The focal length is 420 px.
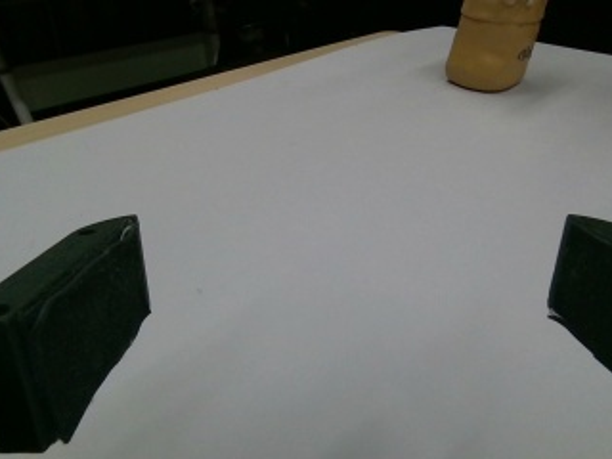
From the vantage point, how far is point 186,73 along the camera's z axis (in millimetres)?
1631

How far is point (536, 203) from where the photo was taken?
0.793 ft

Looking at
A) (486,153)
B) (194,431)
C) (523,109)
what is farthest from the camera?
(523,109)

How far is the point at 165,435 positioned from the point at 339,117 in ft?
0.902

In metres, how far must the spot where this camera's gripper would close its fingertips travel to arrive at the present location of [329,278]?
0.085

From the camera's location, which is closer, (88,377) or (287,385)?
(88,377)

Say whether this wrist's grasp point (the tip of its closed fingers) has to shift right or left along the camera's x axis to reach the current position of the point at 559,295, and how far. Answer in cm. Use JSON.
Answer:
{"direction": "right", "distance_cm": 4.6}

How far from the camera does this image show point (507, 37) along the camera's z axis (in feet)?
1.155

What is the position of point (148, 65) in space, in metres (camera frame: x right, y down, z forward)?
(-0.582, -0.604, 1.547)

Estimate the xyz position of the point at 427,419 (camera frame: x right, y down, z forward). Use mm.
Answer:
(42, 65, 140)

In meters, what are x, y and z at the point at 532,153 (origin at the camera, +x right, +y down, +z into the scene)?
(0.162, -0.054, 0.290)

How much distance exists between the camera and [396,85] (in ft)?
1.335

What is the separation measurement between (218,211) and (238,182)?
0.033 m

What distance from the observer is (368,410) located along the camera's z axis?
0.144 meters

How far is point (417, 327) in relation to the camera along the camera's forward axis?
17.2 centimetres

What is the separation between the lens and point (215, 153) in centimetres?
30.1

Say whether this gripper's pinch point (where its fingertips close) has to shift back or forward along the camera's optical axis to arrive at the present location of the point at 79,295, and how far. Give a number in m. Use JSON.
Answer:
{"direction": "back", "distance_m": 0.046}

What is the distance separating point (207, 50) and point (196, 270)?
1620 mm

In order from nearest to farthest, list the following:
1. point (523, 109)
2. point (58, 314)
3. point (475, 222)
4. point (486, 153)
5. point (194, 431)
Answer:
1. point (58, 314)
2. point (194, 431)
3. point (475, 222)
4. point (486, 153)
5. point (523, 109)

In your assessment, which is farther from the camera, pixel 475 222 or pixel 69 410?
pixel 475 222

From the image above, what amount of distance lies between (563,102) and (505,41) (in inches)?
3.06

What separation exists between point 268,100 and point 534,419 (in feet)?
1.068

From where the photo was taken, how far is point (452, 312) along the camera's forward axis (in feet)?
0.584

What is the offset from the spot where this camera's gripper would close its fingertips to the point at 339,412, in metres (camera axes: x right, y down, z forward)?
(-0.002, 0.056, 0.031)

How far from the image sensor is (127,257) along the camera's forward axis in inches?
3.22

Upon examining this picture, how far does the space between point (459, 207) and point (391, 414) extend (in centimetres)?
13.8
